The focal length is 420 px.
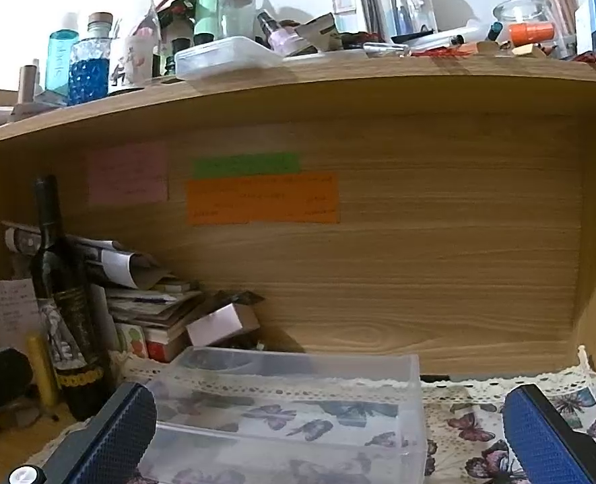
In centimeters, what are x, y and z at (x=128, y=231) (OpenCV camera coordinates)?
(-25.3, -1.9, 58.6)

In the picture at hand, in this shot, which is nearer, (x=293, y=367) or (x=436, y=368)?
(x=293, y=367)

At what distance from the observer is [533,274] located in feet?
1.538

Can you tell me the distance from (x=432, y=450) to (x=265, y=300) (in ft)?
0.973

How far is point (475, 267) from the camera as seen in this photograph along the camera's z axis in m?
0.487

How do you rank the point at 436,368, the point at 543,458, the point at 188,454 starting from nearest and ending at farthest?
the point at 543,458 → the point at 188,454 → the point at 436,368

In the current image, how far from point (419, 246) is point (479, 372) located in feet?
0.637

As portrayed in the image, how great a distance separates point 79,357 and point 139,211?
236 millimetres

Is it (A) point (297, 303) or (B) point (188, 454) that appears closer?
(B) point (188, 454)

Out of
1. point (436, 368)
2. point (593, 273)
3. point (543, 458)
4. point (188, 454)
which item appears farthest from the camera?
point (436, 368)

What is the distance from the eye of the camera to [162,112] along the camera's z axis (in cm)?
36.3

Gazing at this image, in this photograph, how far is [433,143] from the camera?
1.552 ft

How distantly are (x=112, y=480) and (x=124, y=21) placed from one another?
42.2 cm

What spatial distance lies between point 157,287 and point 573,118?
22.65 inches

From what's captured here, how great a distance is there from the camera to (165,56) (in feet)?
1.249

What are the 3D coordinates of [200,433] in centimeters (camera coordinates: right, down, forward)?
(-7.8, 14.7, 29.2)

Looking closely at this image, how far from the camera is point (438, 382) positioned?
46.8 cm

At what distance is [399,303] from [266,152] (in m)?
0.257

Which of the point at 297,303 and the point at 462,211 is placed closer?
the point at 462,211

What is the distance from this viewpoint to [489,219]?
1.552 ft

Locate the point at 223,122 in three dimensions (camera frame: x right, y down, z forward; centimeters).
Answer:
(-9.0, -14.4, 48.1)

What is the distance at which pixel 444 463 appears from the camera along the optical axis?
0.324 meters

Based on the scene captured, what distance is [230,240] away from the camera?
0.553m
